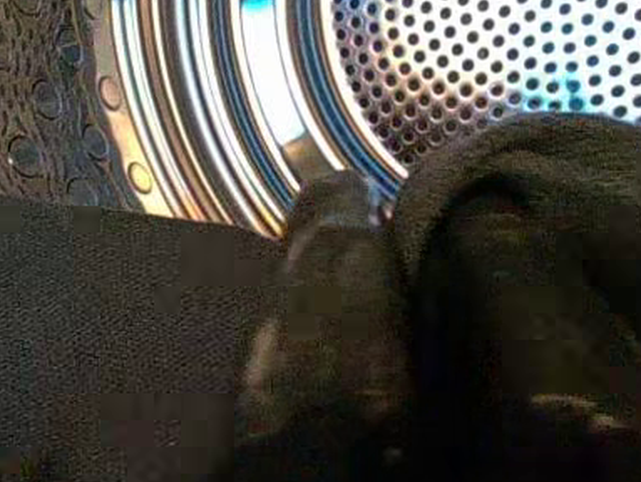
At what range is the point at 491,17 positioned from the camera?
1.487ft

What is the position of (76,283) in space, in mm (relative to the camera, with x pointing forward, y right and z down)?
(92, -34, 6)

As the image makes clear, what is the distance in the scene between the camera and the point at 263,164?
1.551ft

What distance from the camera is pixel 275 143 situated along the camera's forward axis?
0.474 metres

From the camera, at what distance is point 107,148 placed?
42.0 centimetres

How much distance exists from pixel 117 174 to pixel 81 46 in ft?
0.281

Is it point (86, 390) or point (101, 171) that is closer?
point (86, 390)

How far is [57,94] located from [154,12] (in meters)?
0.097

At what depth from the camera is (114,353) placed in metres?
0.088

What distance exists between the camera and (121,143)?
1.411ft

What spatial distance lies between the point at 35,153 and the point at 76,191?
3.3 centimetres

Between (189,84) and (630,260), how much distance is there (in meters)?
0.414

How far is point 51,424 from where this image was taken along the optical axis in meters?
0.086

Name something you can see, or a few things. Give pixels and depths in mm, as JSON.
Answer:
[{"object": "dark garment", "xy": [2, 357], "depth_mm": 87}]

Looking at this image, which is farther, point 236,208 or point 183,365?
point 236,208

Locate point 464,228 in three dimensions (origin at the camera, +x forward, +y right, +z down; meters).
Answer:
(0.079, 0.017, -0.002)

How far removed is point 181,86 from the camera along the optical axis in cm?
45.5
